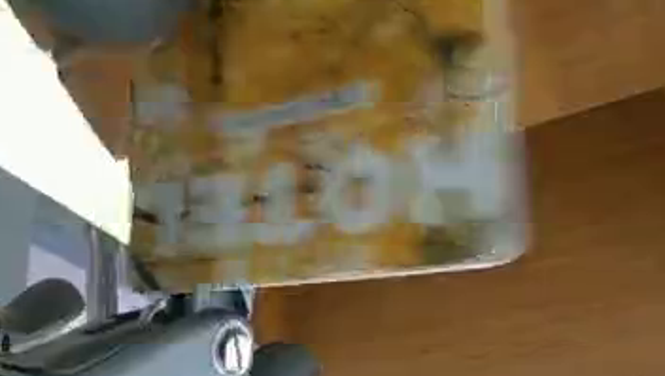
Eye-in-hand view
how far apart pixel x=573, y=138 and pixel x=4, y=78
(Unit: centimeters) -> Approximately 18.7cm.
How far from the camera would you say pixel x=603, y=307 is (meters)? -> Approximately 0.189m.
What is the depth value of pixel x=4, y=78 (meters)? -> Approximately 0.277m.
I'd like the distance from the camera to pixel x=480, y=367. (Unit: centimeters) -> Approximately 19.1cm.
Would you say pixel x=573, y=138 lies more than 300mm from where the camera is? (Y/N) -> N.
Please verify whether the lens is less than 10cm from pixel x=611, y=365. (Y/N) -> N.
